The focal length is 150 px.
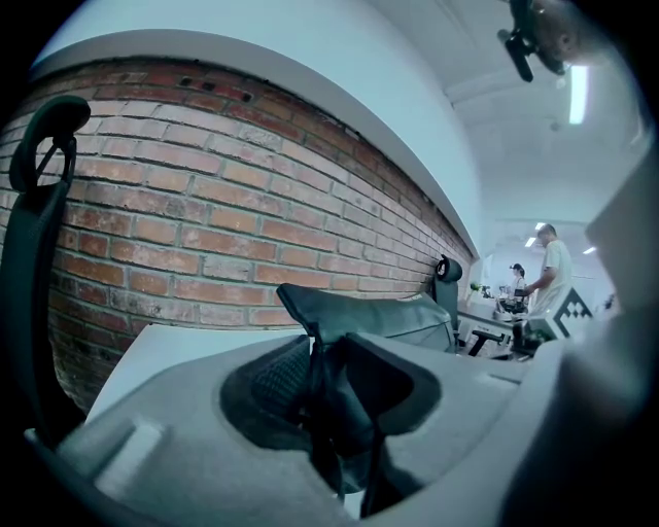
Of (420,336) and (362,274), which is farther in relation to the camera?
(362,274)

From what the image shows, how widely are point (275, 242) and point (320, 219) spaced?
0.494 ft

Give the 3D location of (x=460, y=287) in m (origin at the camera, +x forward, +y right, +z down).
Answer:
(1.618, 1.677, 0.342)

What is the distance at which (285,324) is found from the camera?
425 millimetres

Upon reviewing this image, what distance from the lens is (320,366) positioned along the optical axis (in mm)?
94

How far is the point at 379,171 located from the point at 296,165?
0.36 metres

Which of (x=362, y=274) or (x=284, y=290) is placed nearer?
(x=284, y=290)

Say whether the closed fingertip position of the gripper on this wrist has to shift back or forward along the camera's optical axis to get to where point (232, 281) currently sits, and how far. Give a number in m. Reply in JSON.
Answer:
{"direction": "forward", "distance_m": 0.227}

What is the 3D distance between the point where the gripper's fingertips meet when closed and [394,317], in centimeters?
7.1

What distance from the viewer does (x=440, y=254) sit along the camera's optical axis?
3.342ft

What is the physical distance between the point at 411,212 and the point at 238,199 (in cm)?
75.8

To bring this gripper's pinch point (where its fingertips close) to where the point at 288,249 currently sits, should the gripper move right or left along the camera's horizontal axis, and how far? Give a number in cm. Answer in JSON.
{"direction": "left", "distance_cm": 11.6}

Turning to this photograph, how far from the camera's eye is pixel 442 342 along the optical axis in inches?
6.80

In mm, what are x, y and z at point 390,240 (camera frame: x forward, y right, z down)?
(646, 268, -90)

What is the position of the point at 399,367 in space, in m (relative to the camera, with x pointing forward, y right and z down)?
(0.058, 0.031, 0.048)

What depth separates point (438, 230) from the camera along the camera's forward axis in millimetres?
955

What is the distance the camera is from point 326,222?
463 millimetres

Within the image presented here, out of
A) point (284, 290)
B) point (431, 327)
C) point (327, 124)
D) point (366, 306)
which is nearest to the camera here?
point (284, 290)

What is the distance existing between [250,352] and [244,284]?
0.33 meters

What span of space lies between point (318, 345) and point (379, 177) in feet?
2.14

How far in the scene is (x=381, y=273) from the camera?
63.4 centimetres

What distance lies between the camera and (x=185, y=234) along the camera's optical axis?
0.27m

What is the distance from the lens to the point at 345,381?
9.4cm

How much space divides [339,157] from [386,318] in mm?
510

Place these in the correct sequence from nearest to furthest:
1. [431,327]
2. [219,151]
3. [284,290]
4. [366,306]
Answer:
[284,290] → [366,306] → [431,327] → [219,151]

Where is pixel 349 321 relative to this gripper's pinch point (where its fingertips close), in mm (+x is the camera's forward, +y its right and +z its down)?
(8, 8, -5)
